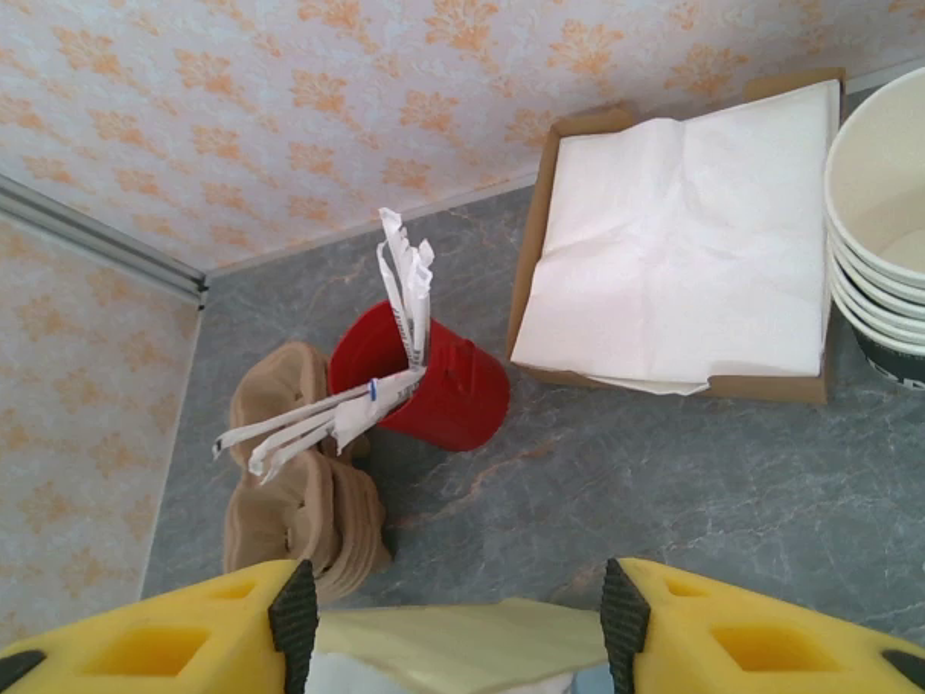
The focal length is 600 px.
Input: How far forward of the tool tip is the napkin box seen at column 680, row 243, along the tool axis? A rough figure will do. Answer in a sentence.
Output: The napkin box is 34 cm ahead.
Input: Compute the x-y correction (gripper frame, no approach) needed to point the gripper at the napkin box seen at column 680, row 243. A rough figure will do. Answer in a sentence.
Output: You'd move 15 cm right and 3 cm down.
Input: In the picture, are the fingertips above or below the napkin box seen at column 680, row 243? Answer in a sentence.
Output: In the picture, the fingertips are below the napkin box seen at column 680, row 243.
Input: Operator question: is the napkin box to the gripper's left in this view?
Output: no
